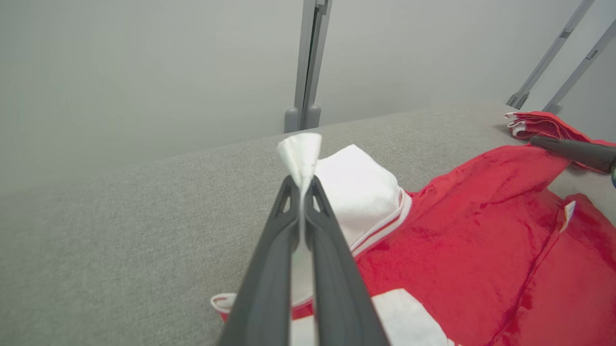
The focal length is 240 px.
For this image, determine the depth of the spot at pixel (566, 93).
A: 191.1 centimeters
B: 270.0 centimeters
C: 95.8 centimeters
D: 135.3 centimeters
C: 95.8 centimeters
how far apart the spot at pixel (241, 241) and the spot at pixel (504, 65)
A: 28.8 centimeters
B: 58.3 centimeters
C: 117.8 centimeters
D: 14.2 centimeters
C: 117.8 centimeters
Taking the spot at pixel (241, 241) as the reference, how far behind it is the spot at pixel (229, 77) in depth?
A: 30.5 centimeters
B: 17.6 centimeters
A: 30.5 centimeters
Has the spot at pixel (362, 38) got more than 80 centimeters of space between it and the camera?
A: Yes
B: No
B: No
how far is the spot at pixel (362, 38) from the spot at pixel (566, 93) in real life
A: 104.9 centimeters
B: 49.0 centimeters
A: 104.9 centimeters
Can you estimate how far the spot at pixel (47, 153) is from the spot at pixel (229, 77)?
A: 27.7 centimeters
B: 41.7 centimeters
B: 41.7 centimeters
